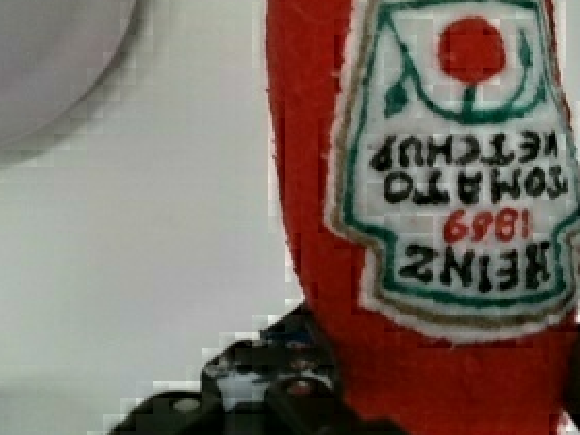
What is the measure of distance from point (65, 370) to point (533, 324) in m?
0.28

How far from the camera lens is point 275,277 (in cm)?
34.8

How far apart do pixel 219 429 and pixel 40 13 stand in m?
0.31

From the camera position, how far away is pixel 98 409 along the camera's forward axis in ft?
1.13

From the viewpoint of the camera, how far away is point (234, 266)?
1.146ft

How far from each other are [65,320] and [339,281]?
260mm

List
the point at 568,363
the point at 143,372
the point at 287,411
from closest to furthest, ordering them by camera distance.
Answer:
the point at 287,411 → the point at 568,363 → the point at 143,372

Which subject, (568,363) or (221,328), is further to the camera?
(221,328)

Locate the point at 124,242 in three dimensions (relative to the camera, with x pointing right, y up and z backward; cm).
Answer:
(-9.1, -1.4, -35.6)

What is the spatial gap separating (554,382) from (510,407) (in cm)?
1.1

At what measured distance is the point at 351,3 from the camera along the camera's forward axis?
0.12m

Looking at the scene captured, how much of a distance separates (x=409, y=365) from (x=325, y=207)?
3.7cm

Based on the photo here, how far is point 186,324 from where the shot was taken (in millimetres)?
346

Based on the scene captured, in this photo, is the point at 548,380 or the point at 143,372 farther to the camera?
the point at 143,372

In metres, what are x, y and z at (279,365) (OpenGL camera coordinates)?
(-0.002, -0.028, -0.121)

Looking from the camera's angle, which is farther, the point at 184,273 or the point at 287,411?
the point at 184,273

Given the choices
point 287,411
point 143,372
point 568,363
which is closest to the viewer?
point 287,411

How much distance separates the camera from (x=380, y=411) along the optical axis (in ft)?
0.44

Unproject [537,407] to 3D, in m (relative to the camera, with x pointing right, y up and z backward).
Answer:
(0.053, -0.041, -0.136)

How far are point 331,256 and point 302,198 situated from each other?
13 millimetres

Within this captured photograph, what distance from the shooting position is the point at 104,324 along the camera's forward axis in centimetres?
34.9

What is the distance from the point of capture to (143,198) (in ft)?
1.18

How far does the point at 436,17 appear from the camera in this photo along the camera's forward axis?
0.386 feet
